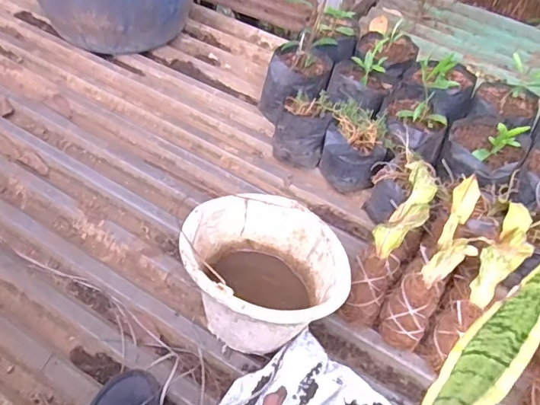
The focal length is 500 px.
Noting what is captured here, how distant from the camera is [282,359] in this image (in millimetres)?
755

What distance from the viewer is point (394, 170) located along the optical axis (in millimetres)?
961

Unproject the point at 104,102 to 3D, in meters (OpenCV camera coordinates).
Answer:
(-0.393, -0.238, 1.191)

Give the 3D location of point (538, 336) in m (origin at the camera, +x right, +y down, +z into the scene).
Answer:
(0.182, 0.091, 0.339)

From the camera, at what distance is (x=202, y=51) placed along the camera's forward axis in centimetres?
139.0

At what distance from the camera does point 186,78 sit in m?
1.310

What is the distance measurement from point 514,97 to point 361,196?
15.60 inches

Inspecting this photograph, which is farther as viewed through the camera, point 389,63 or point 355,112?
point 389,63

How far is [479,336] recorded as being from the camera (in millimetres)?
369

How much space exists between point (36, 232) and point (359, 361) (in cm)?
62.9

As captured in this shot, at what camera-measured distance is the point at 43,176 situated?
3.373ft

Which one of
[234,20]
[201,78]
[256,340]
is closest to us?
[256,340]

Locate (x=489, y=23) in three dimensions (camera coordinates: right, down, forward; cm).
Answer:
(69.7, -56.7, 158.9)

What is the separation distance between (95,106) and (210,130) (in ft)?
0.913

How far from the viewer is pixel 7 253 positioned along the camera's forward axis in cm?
89.6

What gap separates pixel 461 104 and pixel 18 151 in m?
0.955

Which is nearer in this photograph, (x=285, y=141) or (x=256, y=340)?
(x=256, y=340)

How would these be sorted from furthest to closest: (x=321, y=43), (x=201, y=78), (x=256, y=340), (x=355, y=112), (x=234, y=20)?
1. (x=234, y=20)
2. (x=201, y=78)
3. (x=321, y=43)
4. (x=355, y=112)
5. (x=256, y=340)

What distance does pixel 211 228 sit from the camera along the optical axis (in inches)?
32.09

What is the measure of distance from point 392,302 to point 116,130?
2.336 feet

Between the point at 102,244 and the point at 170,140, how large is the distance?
1.013 feet

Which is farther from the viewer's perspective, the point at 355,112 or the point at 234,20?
the point at 234,20

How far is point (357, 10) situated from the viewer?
170.2 centimetres
